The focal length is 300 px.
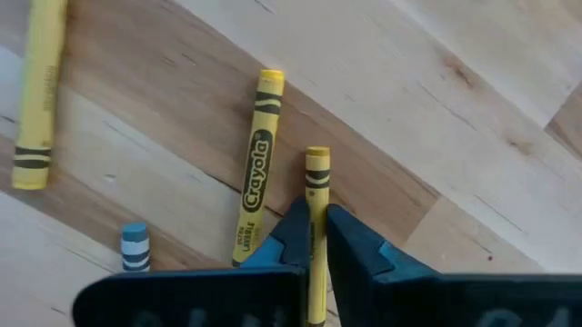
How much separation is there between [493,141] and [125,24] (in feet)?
0.45

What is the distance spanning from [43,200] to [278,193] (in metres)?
0.08

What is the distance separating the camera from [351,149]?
0.11m

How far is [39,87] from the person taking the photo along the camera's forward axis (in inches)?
3.63

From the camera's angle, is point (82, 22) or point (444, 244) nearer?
point (82, 22)

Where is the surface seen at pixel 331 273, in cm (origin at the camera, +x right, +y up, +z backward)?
(1.1, -3.3, -8.9)

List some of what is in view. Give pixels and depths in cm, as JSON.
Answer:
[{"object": "yellow crayon", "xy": [316, 182], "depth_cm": 10.3}]

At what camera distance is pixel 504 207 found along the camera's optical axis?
0.12m

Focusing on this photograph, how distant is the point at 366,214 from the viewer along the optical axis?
0.11 m

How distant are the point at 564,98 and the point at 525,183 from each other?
36mm

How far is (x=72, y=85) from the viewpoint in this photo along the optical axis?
0.10 m

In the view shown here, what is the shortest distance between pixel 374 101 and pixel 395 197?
0.125ft

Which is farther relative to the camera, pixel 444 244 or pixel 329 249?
pixel 444 244

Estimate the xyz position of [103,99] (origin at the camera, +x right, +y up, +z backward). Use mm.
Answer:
(-64, 21, -96)

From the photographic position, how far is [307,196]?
105mm

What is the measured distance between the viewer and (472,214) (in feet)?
0.39

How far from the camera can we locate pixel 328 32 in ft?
0.33
